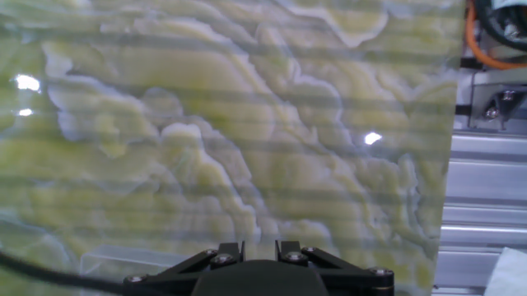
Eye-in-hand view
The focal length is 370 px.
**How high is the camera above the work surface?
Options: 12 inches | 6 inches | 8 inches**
12 inches

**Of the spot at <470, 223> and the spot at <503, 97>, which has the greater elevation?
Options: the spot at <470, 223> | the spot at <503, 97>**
the spot at <503, 97>

